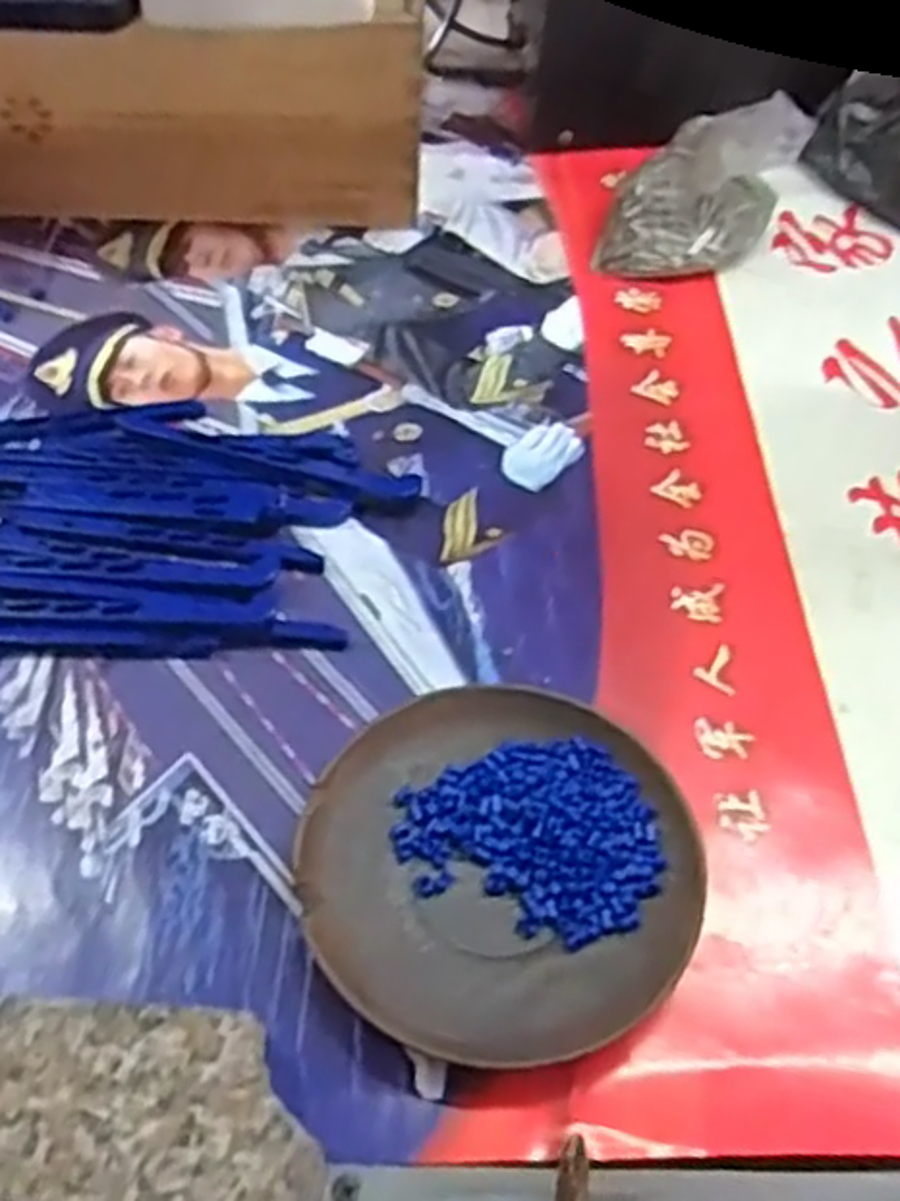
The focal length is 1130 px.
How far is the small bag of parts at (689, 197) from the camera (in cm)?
50.0
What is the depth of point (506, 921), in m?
0.330
